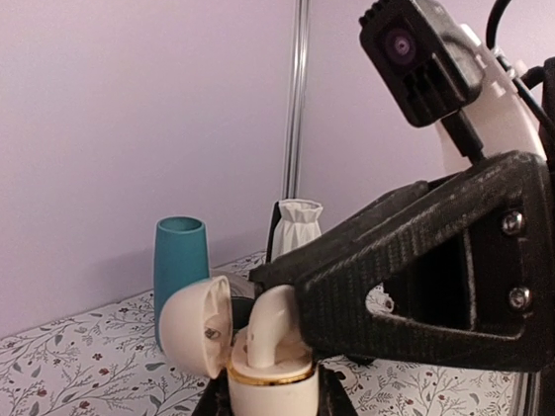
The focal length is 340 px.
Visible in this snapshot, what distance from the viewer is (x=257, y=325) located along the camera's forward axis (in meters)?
0.071

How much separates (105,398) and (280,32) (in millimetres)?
896

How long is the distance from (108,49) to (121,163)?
0.214 m

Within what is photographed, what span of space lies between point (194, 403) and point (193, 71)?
61.5 centimetres

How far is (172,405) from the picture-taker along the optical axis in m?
0.390

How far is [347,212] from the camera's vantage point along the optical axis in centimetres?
87.8

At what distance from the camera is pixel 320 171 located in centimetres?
91.8

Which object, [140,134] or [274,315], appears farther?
[140,134]

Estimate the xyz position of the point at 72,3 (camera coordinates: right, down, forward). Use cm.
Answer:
(-34.5, -34.9, 42.6)

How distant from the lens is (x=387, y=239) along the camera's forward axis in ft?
0.237

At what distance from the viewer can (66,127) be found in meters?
0.485

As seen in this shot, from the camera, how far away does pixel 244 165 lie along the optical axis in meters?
0.833

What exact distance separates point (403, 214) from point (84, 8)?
62.1cm

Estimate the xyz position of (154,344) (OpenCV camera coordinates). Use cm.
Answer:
(-20.7, 23.0, 51.2)

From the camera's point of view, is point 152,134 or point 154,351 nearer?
point 154,351

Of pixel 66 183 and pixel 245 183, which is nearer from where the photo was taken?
pixel 66 183

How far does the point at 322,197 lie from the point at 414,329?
861 mm

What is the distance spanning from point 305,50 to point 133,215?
63.3cm

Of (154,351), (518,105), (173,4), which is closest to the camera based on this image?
(518,105)

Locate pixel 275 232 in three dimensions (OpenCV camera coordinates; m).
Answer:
(-0.003, 0.039, 0.538)

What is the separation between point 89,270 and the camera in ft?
1.867

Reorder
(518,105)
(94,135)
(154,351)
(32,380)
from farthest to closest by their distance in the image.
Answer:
(94,135)
(154,351)
(32,380)
(518,105)

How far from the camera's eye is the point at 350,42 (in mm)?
785
